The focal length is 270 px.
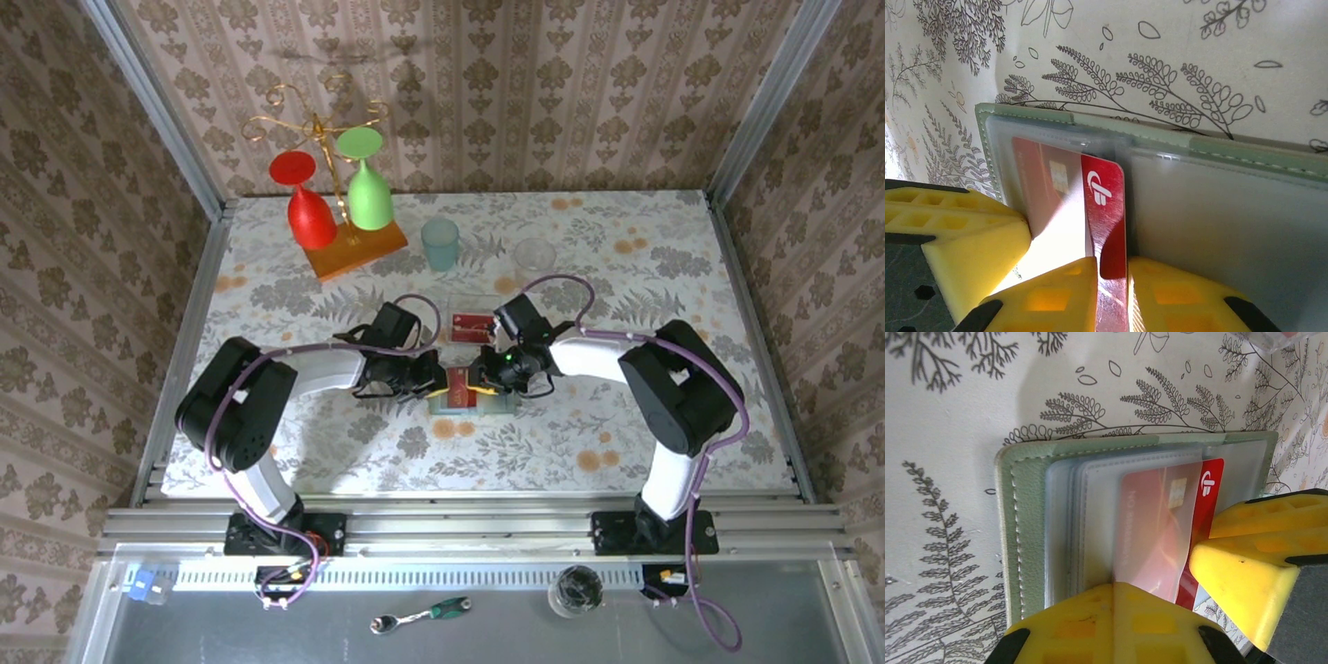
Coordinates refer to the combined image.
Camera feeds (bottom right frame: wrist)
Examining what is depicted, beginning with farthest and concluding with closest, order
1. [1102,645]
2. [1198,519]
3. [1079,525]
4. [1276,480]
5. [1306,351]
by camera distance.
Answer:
[1276,480]
[1306,351]
[1198,519]
[1079,525]
[1102,645]

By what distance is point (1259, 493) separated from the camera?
0.554 ft

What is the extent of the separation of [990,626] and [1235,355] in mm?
138

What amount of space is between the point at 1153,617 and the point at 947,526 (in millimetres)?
57

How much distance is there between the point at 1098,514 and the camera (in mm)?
80

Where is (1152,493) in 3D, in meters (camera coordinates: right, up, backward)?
(0.015, 0.001, -0.092)

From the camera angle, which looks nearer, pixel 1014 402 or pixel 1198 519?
pixel 1014 402

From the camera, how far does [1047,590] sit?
0.08m

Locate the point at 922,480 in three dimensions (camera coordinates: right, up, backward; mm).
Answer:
(-40, 4, -58)

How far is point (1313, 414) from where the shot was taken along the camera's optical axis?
0.655 feet

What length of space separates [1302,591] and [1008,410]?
100 mm

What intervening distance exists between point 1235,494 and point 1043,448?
0.11m

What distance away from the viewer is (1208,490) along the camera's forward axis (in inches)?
4.47

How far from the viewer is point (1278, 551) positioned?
0.305 feet

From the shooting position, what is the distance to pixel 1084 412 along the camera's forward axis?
77mm

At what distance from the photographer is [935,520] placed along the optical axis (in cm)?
6.2

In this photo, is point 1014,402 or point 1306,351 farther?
point 1306,351
